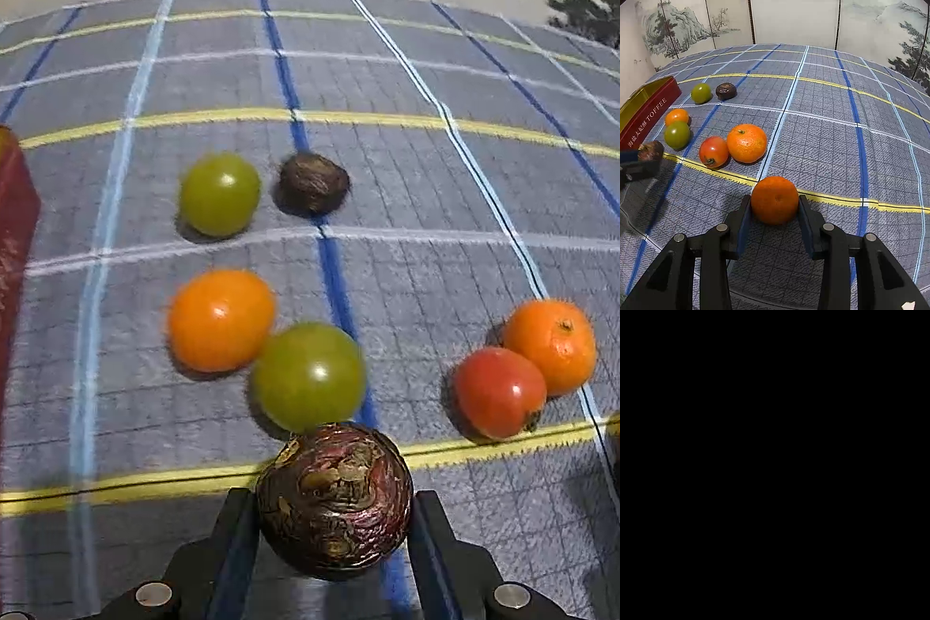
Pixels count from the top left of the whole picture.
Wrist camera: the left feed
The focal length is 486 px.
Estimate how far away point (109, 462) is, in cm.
15.4
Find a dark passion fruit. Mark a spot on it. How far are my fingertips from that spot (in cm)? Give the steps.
Where the fingertips would meet: at (328, 501), depth ≈ 13.1 cm
Dark passion fruit: at (334, 501), depth ≈ 10.7 cm
Ahead = object depth - fingertip depth = 10.7 - 13.1 = -2.4 cm
Right of the fingertips ≈ 0.1 cm
Down from the fingertips ≈ -0.6 cm
Total distance = sqrt(ahead^2 + right^2 + down^2) = sqrt((-2.4)^2 + 0.1^2 + (-0.6)^2) = 2.5 cm
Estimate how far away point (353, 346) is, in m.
0.156
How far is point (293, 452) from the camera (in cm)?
11.8
